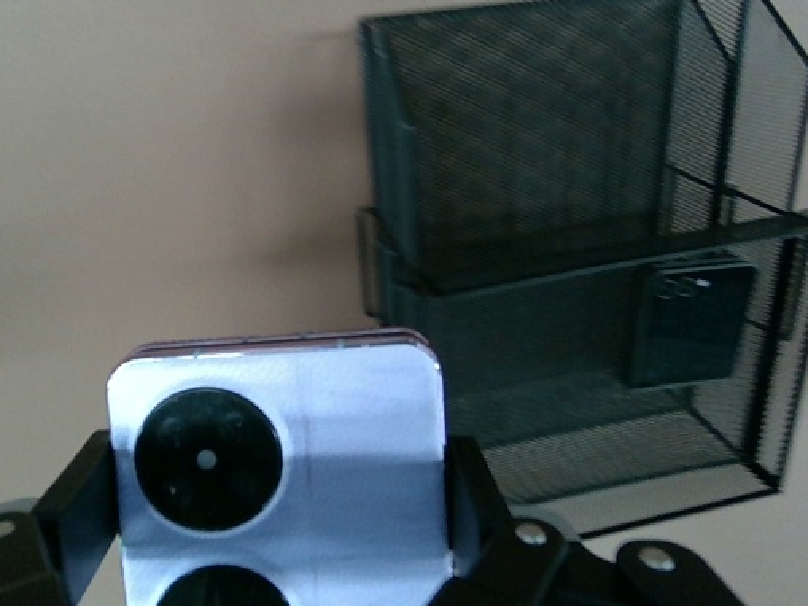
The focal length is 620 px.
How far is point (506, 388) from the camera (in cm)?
53.6
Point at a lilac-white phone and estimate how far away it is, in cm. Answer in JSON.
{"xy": [280, 460], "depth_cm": 13.7}
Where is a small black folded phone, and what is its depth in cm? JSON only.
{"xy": [684, 320], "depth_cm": 37.2}
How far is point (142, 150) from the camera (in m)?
0.424
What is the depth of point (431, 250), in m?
0.484
